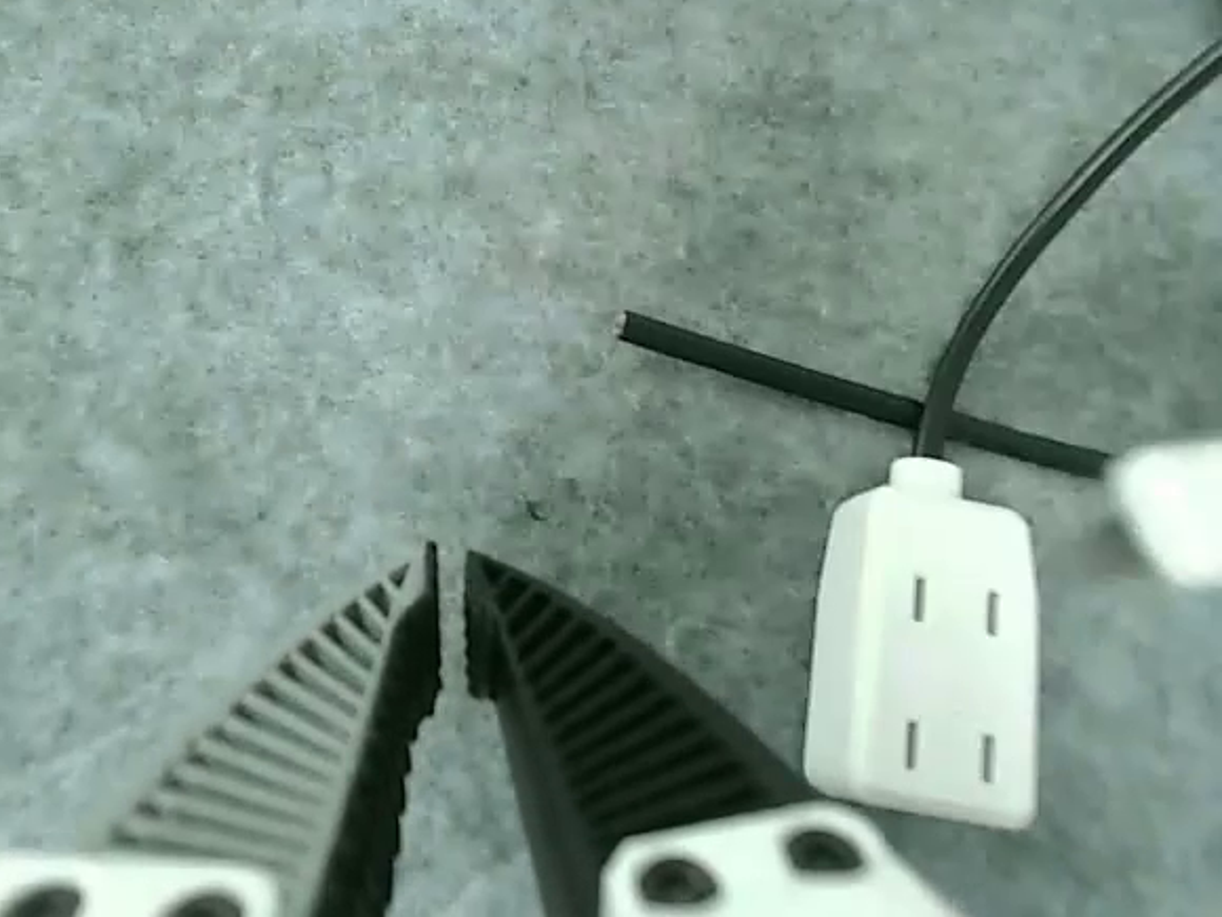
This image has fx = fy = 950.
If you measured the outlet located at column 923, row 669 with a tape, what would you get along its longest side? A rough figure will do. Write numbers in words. Fifty-six millimetres
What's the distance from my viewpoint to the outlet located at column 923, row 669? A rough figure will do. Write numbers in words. One hundred forty-four millimetres
